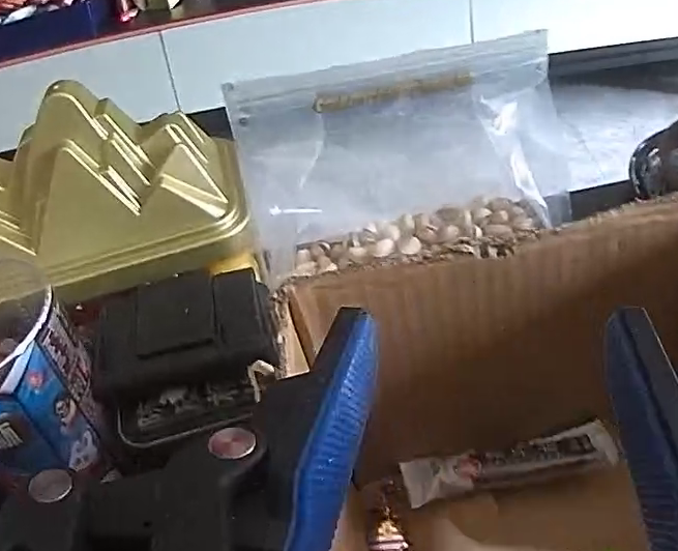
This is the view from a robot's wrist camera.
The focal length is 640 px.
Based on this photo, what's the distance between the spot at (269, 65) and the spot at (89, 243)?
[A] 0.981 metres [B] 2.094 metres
[A] 0.981 metres
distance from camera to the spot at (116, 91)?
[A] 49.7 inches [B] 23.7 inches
[A] 49.7 inches
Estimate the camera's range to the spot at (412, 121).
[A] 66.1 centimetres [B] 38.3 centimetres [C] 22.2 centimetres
[B] 38.3 centimetres
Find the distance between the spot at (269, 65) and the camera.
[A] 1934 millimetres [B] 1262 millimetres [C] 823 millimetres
[B] 1262 millimetres
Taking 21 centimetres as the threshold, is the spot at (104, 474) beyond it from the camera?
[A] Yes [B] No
[A] Yes
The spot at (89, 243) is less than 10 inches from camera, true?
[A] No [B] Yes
[A] No
